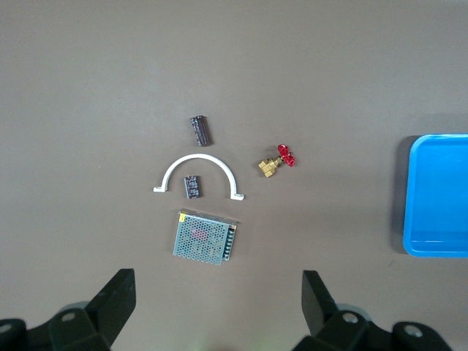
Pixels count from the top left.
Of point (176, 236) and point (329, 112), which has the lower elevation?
point (329, 112)
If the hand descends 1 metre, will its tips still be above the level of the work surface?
no
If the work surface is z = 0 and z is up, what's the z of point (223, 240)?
0.031 metres
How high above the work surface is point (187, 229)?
0.032 metres
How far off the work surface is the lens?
0.627 metres
